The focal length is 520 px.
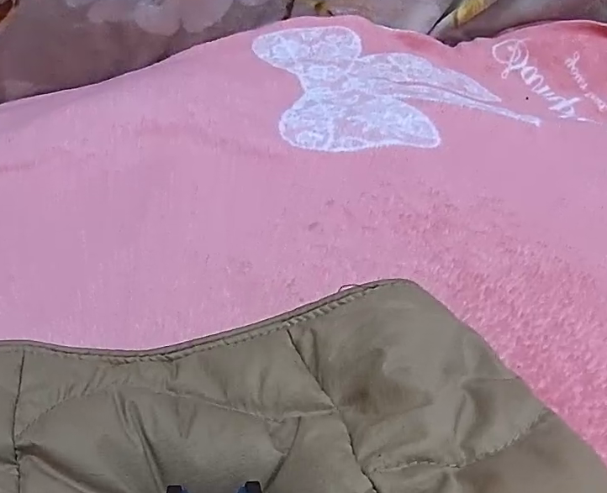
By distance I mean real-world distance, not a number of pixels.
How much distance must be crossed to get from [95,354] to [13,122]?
333mm

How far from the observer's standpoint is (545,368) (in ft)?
0.57

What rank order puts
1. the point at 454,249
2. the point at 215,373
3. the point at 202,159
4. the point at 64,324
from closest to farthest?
the point at 215,373
the point at 64,324
the point at 454,249
the point at 202,159

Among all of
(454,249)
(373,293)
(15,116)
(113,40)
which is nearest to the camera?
(373,293)

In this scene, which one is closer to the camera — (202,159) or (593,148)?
(202,159)

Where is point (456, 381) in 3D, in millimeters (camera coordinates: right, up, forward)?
(45, -37, 143)

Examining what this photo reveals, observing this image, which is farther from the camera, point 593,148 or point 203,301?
point 593,148

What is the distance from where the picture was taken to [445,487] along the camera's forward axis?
0.12 meters

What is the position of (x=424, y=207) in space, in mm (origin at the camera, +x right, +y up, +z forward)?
(62, 22, 264)

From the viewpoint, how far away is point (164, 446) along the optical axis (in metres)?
0.13

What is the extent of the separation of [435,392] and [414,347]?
0.056ft

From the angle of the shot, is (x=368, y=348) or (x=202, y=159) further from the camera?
(x=202, y=159)

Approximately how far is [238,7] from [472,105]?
10.83 inches

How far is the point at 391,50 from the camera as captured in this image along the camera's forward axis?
499mm

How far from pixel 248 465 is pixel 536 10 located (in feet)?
2.06

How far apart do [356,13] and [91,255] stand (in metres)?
0.45

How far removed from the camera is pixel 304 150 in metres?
0.32

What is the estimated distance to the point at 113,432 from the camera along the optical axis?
0.415 ft

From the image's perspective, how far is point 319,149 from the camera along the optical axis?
1.046 feet

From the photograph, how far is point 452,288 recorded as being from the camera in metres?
0.21

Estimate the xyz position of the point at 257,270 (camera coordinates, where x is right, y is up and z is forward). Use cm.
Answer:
(-1.9, -1.0, 22.1)

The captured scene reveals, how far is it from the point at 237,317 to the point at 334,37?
1.324 ft

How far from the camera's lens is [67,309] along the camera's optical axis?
207 millimetres
